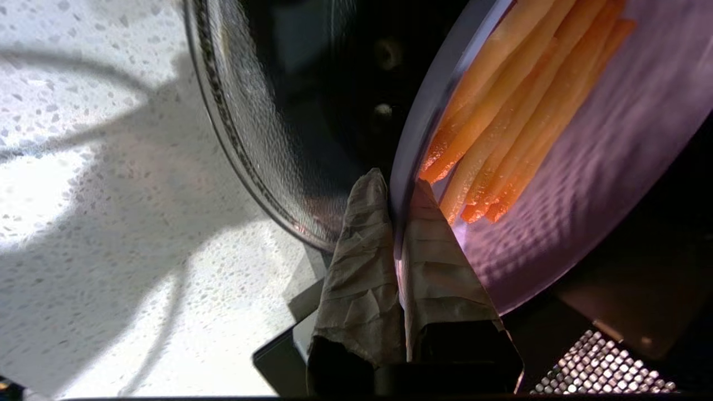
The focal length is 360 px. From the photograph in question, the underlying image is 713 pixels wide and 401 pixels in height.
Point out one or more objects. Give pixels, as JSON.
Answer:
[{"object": "glass turntable", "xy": [252, 128]}]

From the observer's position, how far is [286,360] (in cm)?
31.7

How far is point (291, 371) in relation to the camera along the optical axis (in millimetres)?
316
